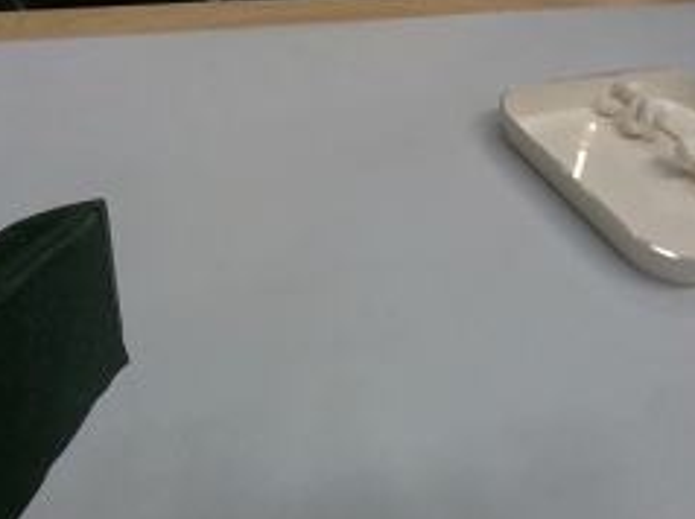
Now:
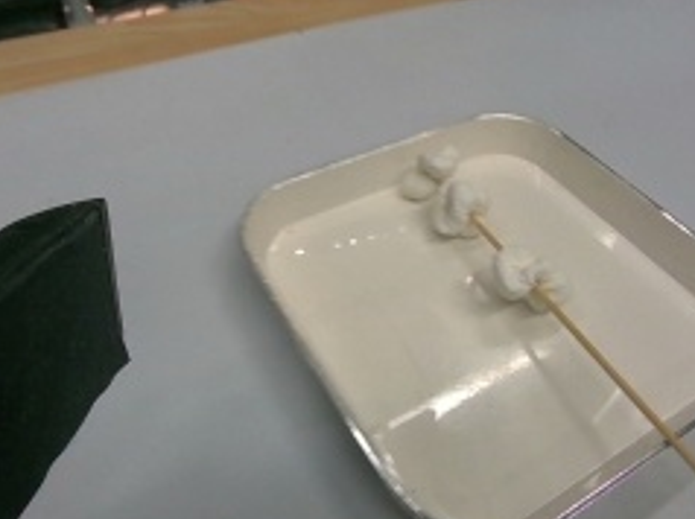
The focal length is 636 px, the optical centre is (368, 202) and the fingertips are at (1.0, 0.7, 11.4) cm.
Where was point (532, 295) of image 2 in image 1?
out of view
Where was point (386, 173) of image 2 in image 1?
[586, 96]
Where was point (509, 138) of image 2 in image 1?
[672, 88]
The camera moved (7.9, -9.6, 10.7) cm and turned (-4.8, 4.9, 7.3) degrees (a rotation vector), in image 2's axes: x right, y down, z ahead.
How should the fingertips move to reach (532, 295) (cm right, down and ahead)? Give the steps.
Same point in image 1: out of view, so can't triangulate
Depth by eye ~ 22.7 cm
Right of the camera = (x - centre x) * depth / focal length = (532 - 368) * 22.7 / 636 = 5.9 cm
Down from the camera = (y - centre y) * depth / focal length = (295 - 202) * 22.7 / 636 = 3.3 cm
From the fingertips = (right, down, depth) - fingertips = (5.9, 3.3, 22.7) - (1.0, 0.7, 11.4) = (4.9, 2.6, 11.3) cm
Would closing now pinch that exact spot? no
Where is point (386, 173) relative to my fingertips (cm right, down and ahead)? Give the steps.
Same point in image 1: (586, 96)
Lens distortion: small
Corrected for the turn = (586, 96) rotated by (4.8, -4.9, -7.3) degrees = (512, 20)
Parallax in y = 20 - 173 = -153 px
Pixels from centre = 20 - 202 = -182 px
Depth = (focal length * move down - pixels from centre * move ahead) / parallax = (636 * (-9.6) - (-182) * 10.7) / (-153) = (-6105.6 - (-1947.4)) / (-153) = -4158.2 / (-153) = 27.2 cm
Right of the camera = (x - centre x) * depth / focal length = (386 - 368) * 27.2 / 636 = 0.8 cm
Down from the camera = (y - centre y) * depth / focal length = (173 - 202) * 27.2 / 636 = -1.2 cm
From the fingertips = (right, down, depth) - fingertips = (0.8, -1.2, 27.2) - (1.0, 0.7, 11.4) = (-0.2, -1.9, 15.8) cm
Would closing now pinch that exact spot? no
